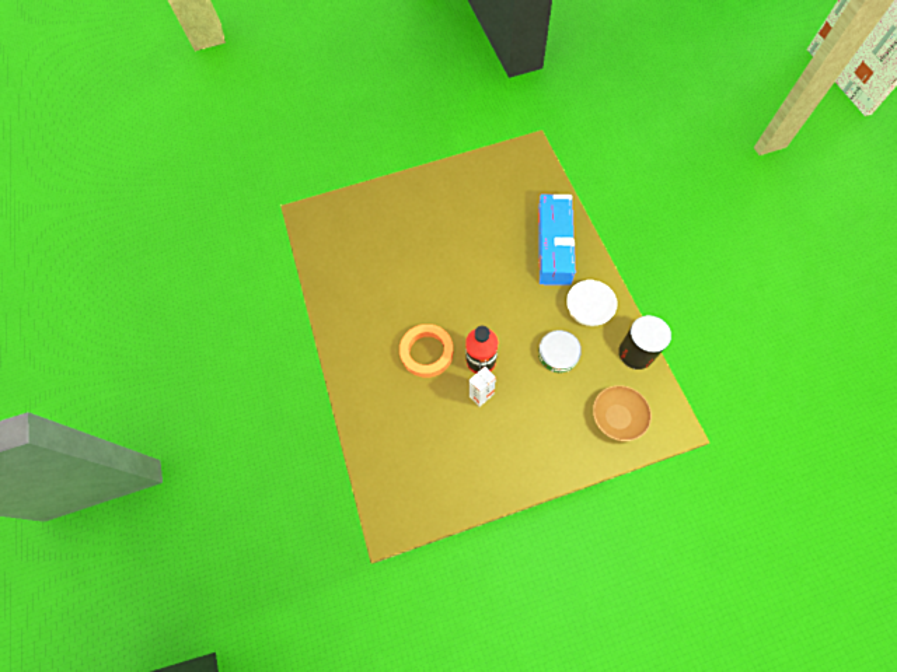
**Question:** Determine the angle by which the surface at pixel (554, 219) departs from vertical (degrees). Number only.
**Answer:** 90

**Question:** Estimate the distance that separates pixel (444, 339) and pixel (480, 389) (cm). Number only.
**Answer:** 17.4

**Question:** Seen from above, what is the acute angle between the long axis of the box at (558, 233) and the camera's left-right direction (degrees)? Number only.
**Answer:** 87

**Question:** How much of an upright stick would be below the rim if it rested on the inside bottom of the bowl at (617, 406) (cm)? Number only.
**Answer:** 3.1

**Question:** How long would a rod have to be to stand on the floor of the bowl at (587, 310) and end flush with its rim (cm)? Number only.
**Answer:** 4.0

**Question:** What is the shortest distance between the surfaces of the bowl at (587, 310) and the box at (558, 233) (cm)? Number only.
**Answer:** 2.1

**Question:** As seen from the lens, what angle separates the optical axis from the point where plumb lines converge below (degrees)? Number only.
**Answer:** 24

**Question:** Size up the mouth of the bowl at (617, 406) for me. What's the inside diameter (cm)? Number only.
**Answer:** 10.6

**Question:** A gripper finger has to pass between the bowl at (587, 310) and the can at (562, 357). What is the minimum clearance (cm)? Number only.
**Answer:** 3.2

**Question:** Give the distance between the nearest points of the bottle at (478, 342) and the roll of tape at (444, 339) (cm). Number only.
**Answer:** 3.0

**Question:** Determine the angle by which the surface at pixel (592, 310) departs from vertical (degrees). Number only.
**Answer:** 88

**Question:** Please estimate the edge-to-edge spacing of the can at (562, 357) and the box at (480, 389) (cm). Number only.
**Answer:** 12.0

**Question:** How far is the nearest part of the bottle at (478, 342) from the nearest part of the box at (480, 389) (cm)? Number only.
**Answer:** 2.1

